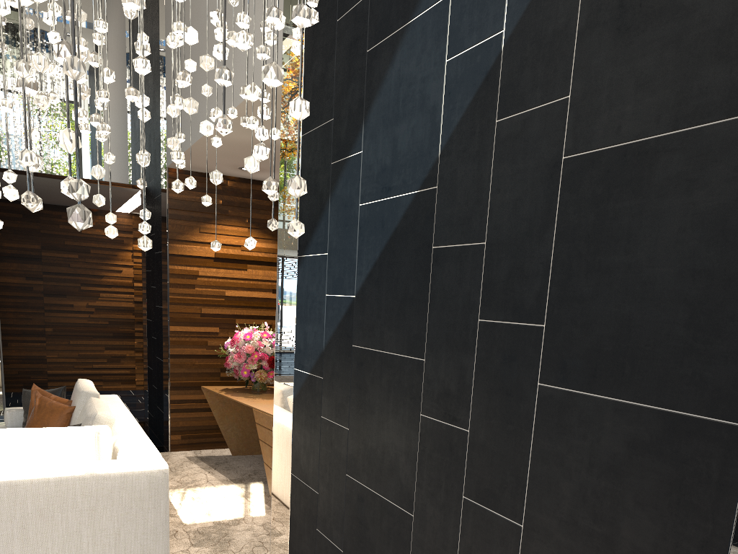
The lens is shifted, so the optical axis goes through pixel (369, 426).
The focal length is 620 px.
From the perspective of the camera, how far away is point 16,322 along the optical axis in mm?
9304

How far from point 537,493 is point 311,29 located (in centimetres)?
239

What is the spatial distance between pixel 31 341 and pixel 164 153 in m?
4.89

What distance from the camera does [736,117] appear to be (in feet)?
3.77

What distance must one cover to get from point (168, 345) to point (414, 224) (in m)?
4.67

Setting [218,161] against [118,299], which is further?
[118,299]

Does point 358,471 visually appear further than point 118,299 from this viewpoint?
No

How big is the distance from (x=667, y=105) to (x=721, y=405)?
62cm

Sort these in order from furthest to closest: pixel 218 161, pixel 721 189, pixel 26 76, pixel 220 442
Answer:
pixel 220 442
pixel 218 161
pixel 26 76
pixel 721 189

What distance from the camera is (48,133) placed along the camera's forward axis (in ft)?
21.6

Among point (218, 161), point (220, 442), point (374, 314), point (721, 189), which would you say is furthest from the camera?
point (220, 442)

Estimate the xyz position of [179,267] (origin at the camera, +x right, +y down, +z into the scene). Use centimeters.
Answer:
(-187, -157, 615)

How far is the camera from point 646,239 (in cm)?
133

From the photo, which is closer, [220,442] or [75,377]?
[220,442]

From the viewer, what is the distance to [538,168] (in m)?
1.60

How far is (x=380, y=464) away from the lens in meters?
2.42

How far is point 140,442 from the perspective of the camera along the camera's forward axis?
4.01m

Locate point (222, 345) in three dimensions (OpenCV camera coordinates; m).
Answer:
(-1.53, -0.84, 6.50)

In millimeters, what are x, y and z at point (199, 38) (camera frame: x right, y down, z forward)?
(-1258, -2873, 4608)

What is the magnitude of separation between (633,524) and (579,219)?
73 cm

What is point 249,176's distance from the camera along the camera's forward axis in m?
6.14

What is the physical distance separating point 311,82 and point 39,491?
8.01ft

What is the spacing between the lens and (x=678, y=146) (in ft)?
4.11
